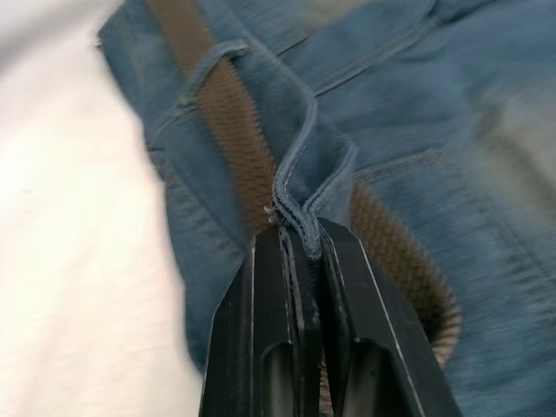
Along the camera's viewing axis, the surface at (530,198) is 144 millimeters out.
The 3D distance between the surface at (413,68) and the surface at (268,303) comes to 178 millimeters.
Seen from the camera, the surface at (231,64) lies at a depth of 171 millimeters.
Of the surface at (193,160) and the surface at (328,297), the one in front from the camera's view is the surface at (328,297).
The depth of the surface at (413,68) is 190 millimeters.
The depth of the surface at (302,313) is 60 millimeters.
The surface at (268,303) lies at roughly 61 millimeters from the camera.
